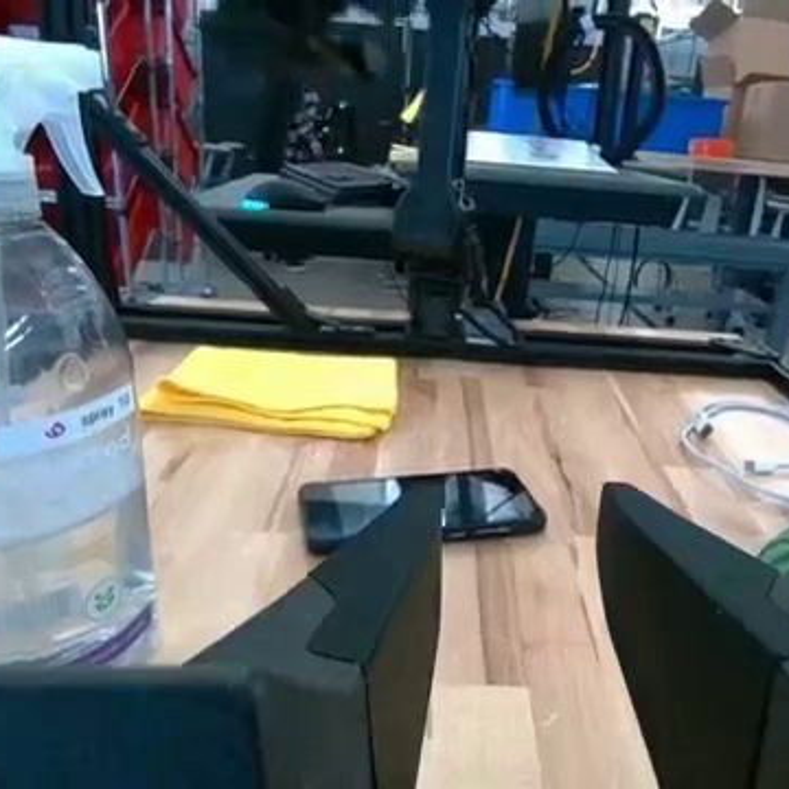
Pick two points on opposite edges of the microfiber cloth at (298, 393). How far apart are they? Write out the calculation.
Actual size ≈ 20.6 cm
Edges: (157, 385), (398, 400)
Size in pixels = √((398 − 157)² + (400 − 385)²) = 241 px
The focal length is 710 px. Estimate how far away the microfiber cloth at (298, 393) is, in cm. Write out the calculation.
Depth = focal length × actual size / size in pixels = 710 × 20.6 / 241 = 60.7 cm
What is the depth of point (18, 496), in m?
0.258
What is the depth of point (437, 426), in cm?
58.9
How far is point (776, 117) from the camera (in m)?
3.322
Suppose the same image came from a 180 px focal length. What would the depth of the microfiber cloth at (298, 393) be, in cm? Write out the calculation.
Depth = focal length × actual size / size in pixels = 180 × 20.6 / 241 = 15.4 cm
